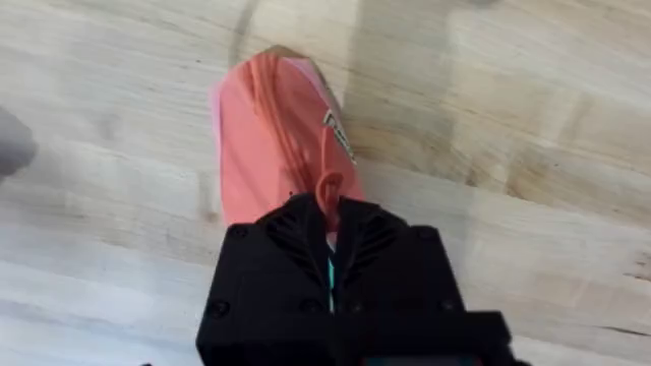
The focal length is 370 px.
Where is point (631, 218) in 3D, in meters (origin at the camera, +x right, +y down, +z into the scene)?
(0.253, 0.034, 0.312)

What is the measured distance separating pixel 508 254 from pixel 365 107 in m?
0.18

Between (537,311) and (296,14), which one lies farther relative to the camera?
(537,311)

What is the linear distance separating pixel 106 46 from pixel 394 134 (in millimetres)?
216

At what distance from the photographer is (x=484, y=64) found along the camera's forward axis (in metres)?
0.26

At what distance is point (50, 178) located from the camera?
30.3cm

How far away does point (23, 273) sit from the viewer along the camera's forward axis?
342mm

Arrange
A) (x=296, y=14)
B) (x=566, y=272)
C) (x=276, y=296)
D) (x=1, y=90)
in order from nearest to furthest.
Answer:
(x=276, y=296) → (x=296, y=14) → (x=1, y=90) → (x=566, y=272)

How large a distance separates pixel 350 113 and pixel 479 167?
112 mm

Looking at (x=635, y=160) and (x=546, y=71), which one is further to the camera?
(x=635, y=160)

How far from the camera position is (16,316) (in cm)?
36.3

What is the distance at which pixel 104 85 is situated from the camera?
0.27m

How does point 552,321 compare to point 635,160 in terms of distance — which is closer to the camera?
point 635,160

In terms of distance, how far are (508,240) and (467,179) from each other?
0.07 meters

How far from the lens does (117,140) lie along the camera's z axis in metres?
0.29

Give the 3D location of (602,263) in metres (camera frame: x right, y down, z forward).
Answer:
(0.242, 0.077, 0.330)

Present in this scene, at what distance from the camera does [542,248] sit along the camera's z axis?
0.33 m

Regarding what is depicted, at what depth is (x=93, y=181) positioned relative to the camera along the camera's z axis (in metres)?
0.30

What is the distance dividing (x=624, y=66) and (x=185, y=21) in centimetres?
30.9

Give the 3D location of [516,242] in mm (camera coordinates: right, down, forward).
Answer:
(161, 56, 323)

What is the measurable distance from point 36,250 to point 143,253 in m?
0.10

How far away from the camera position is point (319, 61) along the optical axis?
10.42 inches

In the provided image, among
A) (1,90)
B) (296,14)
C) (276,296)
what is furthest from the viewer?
(1,90)
